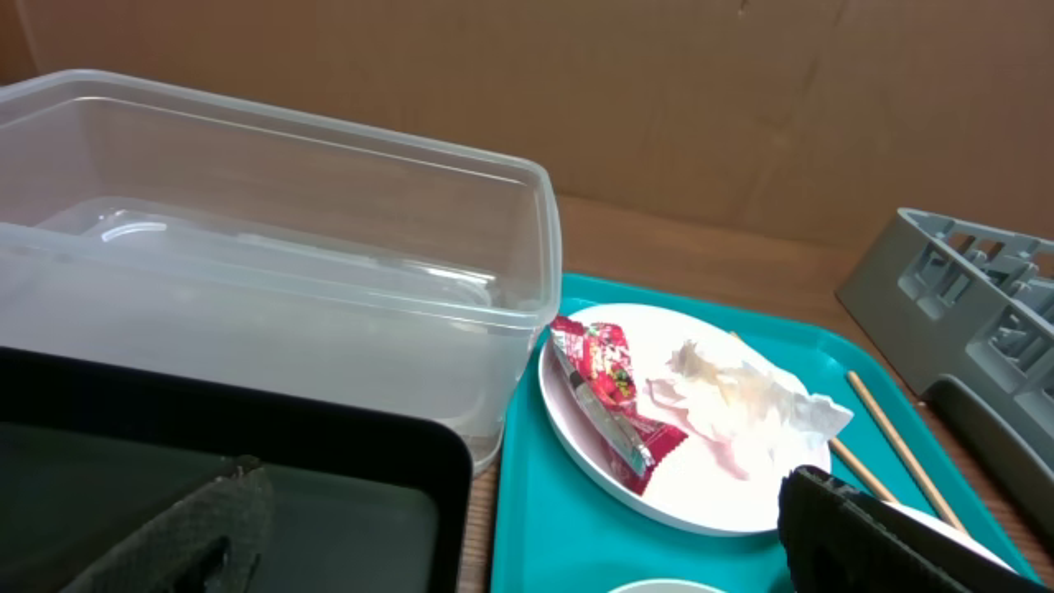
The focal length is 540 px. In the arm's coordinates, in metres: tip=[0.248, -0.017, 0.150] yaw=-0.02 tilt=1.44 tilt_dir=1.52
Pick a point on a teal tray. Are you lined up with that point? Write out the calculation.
Teal tray: pixel (577, 544)
Going straight down, the gripper lands: below the image
Error right in the image ≈ 0.062 m
Error up in the image ≈ 0.089 m
Image right, in the arm's axes = (cos(yaw), sin(yaw)) = (cos(-0.02), sin(-0.02)) = (1.000, -0.020)
Image up, in the arm's axes = (-sin(yaw), cos(yaw)) = (0.020, 1.000)
Move = error right × image right + error up × image up = 0.062 × (1.000, -0.020) + 0.089 × (0.020, 1.000) = (0.064, 0.088) m
Goal = tip + move = (0.248, -0.017) + (0.064, 0.088) = (0.312, 0.071) m
Length of the move = √(0.064² + 0.088²) = 0.109 m
Lined up (within 0.02 m)? 0.109 ≥ 0.02, so no
